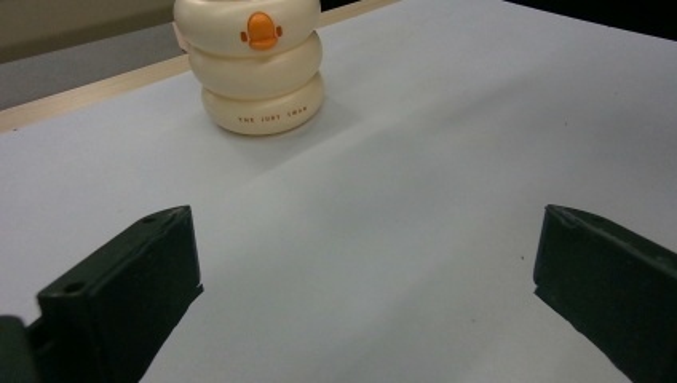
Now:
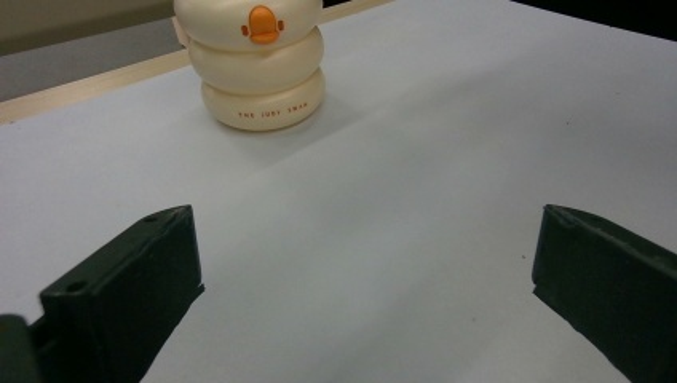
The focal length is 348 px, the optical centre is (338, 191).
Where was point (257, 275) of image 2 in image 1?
[258, 278]
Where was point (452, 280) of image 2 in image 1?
[452, 281]
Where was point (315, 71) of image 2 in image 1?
[314, 75]
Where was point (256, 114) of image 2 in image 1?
[256, 118]
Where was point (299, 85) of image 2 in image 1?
[298, 89]
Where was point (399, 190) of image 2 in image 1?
[399, 193]
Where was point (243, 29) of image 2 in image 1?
[242, 35]
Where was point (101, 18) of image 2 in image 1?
[102, 24]
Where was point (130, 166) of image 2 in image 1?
[131, 172]
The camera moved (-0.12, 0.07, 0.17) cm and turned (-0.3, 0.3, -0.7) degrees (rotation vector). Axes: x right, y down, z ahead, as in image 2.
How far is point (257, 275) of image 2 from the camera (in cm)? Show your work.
Match in image 1: (258, 278)
Lens distortion: small
Without the rotation = (258, 278) rotated by (0.3, -0.3, 0.7) degrees = (255, 275)
Parallax in x = 255 − 257 = -2 px, too small to triangulate
Depth ≈ 19.5 cm
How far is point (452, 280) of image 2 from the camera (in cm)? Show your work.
Match in image 1: (452, 281)
Lens distortion: small
Without the rotation = (452, 281) rotated by (0.3, -0.3, 0.7) degrees = (449, 280)
Parallax in x = 449 − 452 = -3 px, too small to triangulate
Depth ≈ 19.2 cm
